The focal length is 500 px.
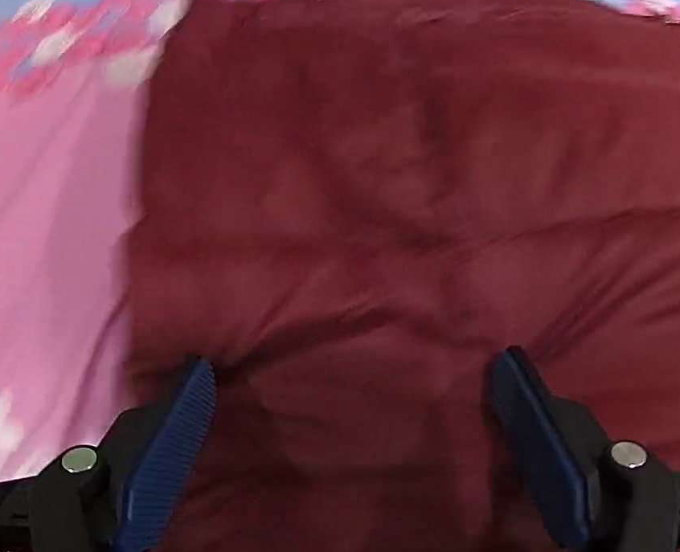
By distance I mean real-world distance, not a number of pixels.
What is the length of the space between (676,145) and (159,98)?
0.575 feet

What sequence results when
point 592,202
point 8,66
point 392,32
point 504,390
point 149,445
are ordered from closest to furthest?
point 149,445 → point 504,390 → point 592,202 → point 392,32 → point 8,66

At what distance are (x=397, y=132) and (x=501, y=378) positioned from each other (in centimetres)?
7.4

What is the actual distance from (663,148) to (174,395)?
0.158 m

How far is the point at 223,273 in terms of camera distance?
0.399 feet

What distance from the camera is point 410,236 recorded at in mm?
126

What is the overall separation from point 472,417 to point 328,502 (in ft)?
0.129

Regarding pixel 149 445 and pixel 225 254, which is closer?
pixel 149 445

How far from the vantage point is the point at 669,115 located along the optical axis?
13.9cm

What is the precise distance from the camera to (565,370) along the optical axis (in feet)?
0.376

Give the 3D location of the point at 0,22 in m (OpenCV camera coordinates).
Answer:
(-0.253, -0.179, 0.265)

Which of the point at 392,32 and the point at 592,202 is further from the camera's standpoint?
the point at 392,32

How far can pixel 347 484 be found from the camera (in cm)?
10.9

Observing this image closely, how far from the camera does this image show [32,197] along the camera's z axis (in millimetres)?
184

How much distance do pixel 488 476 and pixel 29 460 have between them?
0.131m

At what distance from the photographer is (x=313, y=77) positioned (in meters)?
0.148

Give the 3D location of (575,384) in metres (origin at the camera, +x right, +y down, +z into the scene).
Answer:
(0.059, 0.028, 0.113)

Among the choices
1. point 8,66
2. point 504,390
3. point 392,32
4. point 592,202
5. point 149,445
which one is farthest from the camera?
point 8,66

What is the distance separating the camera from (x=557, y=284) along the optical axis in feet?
0.390

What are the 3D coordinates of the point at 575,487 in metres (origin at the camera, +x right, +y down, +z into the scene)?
(0.038, 0.035, 0.069)

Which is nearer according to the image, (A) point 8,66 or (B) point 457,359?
(B) point 457,359

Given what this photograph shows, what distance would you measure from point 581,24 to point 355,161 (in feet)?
0.393

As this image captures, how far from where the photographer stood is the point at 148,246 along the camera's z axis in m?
0.126
